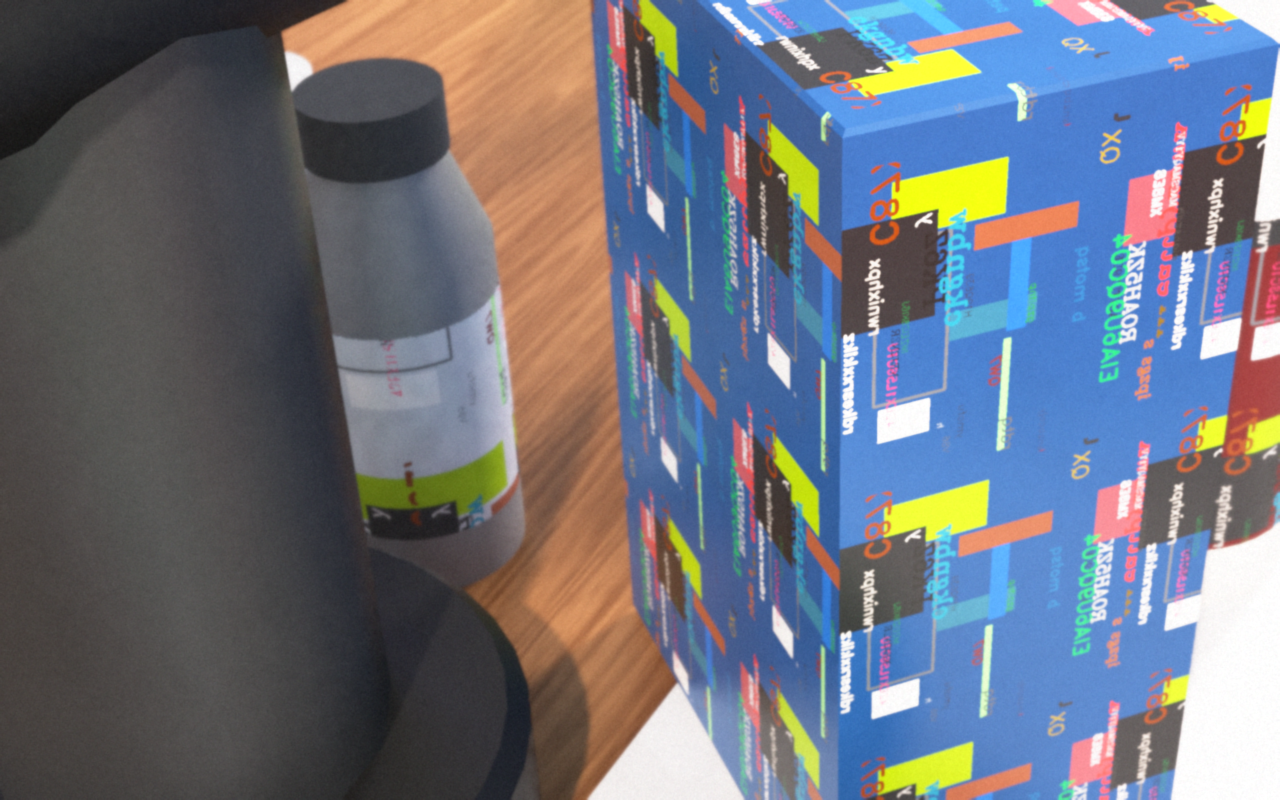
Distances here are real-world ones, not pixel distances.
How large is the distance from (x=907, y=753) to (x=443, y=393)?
0.436 feet

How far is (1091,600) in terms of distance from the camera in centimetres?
30.3

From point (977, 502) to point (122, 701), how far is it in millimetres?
131

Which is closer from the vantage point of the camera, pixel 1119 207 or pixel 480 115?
pixel 1119 207

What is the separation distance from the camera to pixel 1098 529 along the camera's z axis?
295 millimetres

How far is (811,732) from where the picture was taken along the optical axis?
0.31 metres

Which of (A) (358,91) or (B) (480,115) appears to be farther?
(B) (480,115)

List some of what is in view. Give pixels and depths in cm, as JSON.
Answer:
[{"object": "bottle", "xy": [413, 317], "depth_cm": 38.1}]

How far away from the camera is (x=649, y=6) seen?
0.30 metres

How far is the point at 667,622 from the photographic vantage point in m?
0.39

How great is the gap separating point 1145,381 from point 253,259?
0.13 metres

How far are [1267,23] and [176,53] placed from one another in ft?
0.64

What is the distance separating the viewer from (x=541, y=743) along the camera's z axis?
0.38m

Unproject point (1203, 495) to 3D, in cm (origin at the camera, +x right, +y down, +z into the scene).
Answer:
(8.8, 1.5, 30.0)

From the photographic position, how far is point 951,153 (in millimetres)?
249

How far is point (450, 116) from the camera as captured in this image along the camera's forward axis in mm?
621

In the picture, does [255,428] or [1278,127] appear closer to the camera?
[255,428]

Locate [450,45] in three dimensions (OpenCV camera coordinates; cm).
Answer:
(-6.6, -12.4, 66.9)
